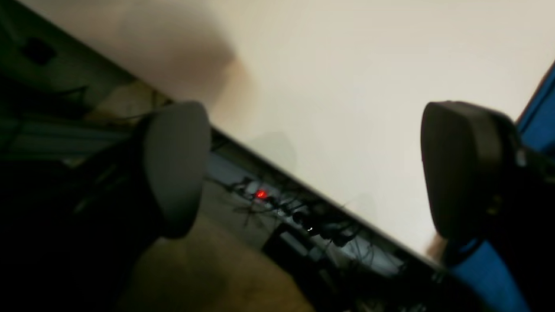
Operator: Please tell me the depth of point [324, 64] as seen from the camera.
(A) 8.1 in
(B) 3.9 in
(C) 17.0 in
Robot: A
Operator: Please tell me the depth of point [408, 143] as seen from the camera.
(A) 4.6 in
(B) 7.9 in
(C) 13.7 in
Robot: B
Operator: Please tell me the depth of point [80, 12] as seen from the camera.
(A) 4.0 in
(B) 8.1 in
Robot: B
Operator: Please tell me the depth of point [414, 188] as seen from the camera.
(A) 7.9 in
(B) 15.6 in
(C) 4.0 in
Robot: A
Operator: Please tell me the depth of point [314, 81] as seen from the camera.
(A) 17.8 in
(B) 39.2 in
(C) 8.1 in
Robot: C
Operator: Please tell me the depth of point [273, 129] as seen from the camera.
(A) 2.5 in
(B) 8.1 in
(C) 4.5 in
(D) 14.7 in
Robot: B
